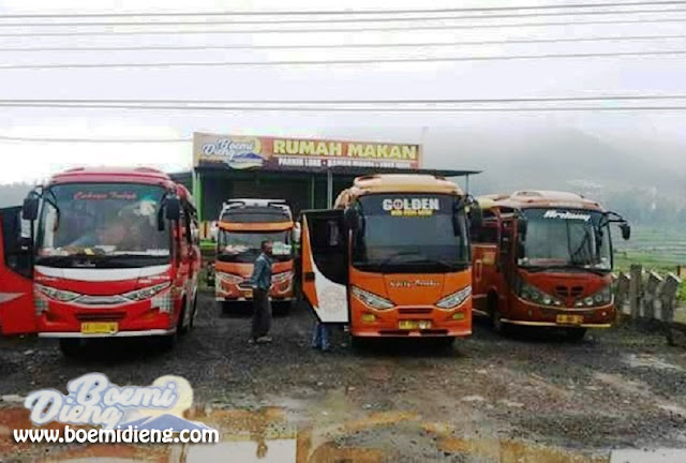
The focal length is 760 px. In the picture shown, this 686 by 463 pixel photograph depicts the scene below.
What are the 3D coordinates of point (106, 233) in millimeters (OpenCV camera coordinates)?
(-3424, 23, 11078)

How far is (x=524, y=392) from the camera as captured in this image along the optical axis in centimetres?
947

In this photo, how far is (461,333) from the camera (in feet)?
39.8

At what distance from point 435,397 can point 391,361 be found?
8.42ft

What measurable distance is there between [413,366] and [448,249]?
2026mm

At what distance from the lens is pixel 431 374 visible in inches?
421

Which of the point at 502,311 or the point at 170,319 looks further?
the point at 502,311

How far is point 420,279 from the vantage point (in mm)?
11992

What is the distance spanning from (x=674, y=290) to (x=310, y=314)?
860 cm

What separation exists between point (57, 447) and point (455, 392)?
4.69 m

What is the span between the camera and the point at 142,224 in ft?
37.0

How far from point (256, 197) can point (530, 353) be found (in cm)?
2472

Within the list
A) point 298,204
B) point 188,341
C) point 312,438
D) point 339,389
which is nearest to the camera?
point 312,438

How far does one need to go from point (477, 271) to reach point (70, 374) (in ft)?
32.2

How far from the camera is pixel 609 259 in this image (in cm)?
1445

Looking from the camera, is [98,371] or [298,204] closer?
[98,371]

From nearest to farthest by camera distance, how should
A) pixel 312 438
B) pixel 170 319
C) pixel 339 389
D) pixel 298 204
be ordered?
1. pixel 312 438
2. pixel 339 389
3. pixel 170 319
4. pixel 298 204

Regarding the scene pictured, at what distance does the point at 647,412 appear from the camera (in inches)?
342

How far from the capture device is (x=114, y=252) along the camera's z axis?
10.9 metres

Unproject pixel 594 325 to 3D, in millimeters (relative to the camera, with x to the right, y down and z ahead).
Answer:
(4629, 1727, 14086)

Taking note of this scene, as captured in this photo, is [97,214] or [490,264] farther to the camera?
[490,264]

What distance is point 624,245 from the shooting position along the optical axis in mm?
21938

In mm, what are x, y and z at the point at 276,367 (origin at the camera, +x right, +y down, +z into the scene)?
(-969, 1961, 11062)
